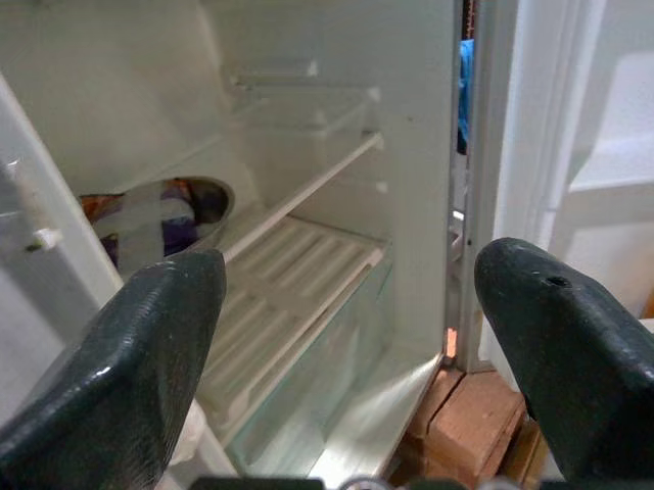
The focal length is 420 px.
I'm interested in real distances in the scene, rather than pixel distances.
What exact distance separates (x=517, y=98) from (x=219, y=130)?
1.339 feet

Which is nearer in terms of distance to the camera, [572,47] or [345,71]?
[572,47]

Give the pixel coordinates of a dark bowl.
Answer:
[153, 219]

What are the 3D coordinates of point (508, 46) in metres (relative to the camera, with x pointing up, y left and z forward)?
(0.190, -0.171, 0.394)

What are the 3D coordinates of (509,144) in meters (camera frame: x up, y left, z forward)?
(0.108, -0.193, 0.443)

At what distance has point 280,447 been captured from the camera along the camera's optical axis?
518 millimetres

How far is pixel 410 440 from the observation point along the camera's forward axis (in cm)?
74.1

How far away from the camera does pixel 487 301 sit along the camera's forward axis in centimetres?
9.7

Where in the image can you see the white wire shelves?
(287,296)

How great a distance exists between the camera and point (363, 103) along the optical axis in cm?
51.0

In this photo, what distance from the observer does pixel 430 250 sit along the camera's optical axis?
1.962 ft

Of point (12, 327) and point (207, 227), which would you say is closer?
point (12, 327)

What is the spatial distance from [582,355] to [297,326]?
17.51 inches

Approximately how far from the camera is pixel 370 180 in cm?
57.6

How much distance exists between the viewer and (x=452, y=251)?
583 mm

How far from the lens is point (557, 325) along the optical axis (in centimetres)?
7.0

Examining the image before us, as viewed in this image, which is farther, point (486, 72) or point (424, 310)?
point (424, 310)

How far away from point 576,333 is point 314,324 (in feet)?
1.50

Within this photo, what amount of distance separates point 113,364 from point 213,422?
402mm
